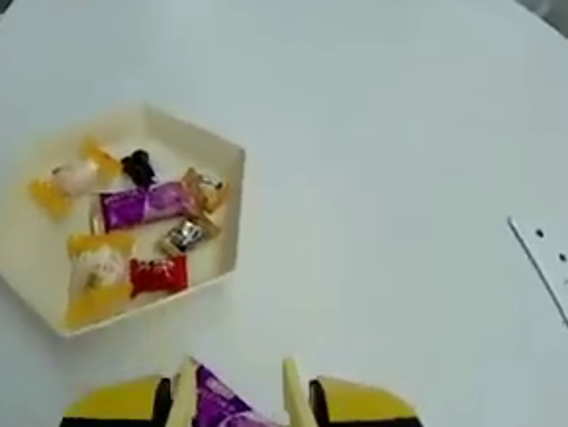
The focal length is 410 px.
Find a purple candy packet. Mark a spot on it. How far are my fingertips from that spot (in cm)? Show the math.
Where the fingertips would meet: at (279, 368), depth ~ 12.8 cm
Purple candy packet: at (169, 200), depth ~ 30.5 cm
Forward = object depth - fingertip depth = 30.5 - 12.8 = 17.7 cm
Right of the fingertips ~ -6.8 cm
Down from the fingertips ~ -5.5 cm
Total distance = sqrt(forward**2 + right**2 + down**2) = sqrt(17.7**2 + (-6.8)**2 + (-5.5)**2) = 19.7 cm
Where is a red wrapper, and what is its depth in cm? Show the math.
Pixel: (165, 275)
Edge pixels: (130, 278), (186, 273)
Apparent span = sqrt((186 - 130)**2 + (278 - 273)**2) = 56 px
Physical span ~ 3.9 cm
Distance from the camera = focal length * physical span / apparent span = 410 * 3.9 / 56 = 28.6 cm
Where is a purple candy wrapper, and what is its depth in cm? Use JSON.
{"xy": [226, 420], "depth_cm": 20.8}
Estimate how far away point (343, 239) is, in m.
0.316
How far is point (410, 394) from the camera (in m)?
0.233
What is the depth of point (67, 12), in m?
0.606
